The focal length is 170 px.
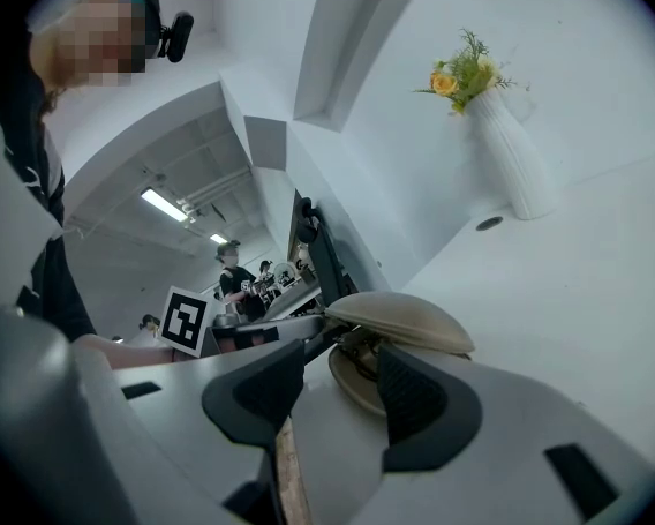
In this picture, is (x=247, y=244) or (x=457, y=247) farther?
(x=247, y=244)

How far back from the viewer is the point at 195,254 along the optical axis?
4037 mm

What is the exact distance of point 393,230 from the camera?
0.689 meters

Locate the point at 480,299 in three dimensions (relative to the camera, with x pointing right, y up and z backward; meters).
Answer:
(0.184, -0.047, -0.166)

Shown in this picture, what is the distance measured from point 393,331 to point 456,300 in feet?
0.508

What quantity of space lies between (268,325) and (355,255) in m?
0.650

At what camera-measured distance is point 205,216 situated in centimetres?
312.7

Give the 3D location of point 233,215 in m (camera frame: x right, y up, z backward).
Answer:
(-2.285, 1.122, -3.902)

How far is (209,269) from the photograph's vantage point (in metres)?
4.108

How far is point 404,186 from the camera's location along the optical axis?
56.9 centimetres

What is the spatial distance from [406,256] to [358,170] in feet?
1.396

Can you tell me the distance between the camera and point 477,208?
14.81 inches

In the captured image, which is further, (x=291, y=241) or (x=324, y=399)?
(x=291, y=241)

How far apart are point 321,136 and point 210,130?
7.520 feet

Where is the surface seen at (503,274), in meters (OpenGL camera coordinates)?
(0.230, -0.018, -0.167)

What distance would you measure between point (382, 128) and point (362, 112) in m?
0.112

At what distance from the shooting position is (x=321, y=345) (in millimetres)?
568

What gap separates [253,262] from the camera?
4.879m

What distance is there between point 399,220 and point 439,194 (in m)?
0.237

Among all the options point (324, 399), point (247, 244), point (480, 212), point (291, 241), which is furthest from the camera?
point (247, 244)

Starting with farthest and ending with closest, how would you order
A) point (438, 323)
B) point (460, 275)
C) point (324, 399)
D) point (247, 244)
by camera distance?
1. point (247, 244)
2. point (460, 275)
3. point (324, 399)
4. point (438, 323)

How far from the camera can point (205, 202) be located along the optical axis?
8.884 ft

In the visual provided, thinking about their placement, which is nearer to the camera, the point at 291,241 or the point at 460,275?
the point at 460,275
